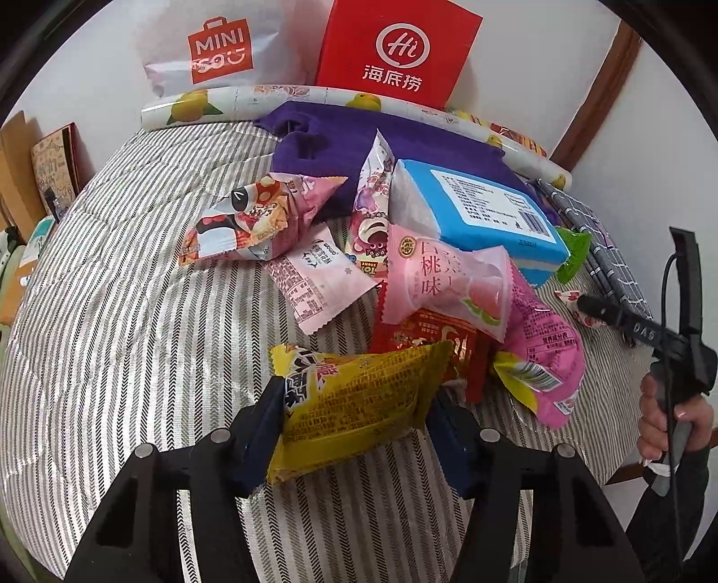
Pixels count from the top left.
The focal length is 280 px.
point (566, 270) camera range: 25.0 centimetres
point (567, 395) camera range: 12.5 centimetres
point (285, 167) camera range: 18.6 centimetres
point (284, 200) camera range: 14.6 centimetres
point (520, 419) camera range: 15.4 centimetres
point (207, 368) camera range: 12.8 centimetres
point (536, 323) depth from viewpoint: 13.1 centimetres
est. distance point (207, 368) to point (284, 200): 10.2 centimetres
